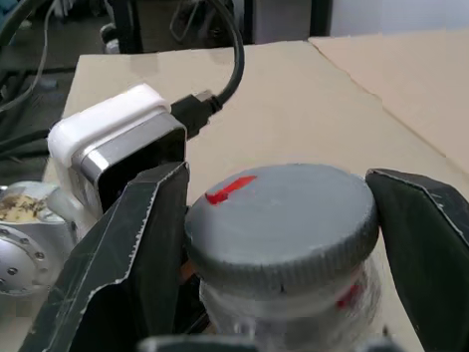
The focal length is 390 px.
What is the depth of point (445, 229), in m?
0.07
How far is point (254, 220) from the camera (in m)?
0.09
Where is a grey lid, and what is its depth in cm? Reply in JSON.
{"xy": [293, 230], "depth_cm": 8.5}
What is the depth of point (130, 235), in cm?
6.6
